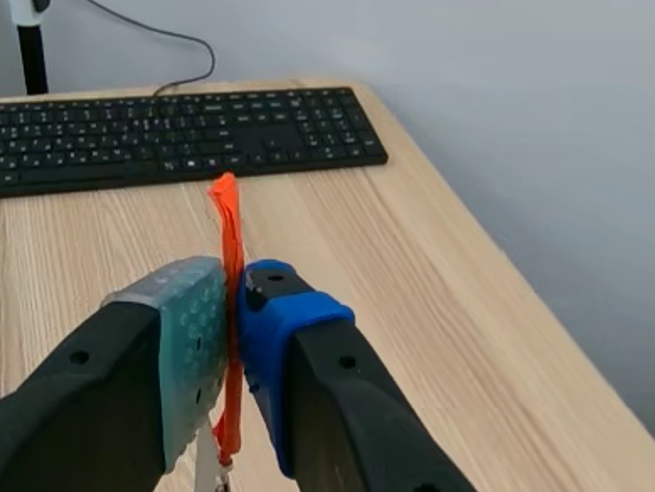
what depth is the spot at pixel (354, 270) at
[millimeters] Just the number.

543

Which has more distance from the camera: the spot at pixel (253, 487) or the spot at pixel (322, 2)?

spot at pixel (322, 2)

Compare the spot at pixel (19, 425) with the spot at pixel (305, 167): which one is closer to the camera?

spot at pixel (19, 425)

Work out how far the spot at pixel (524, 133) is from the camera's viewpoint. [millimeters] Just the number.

738

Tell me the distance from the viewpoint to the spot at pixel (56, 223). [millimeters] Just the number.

522

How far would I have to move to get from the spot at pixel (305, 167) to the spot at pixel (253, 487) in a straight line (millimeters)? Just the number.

320

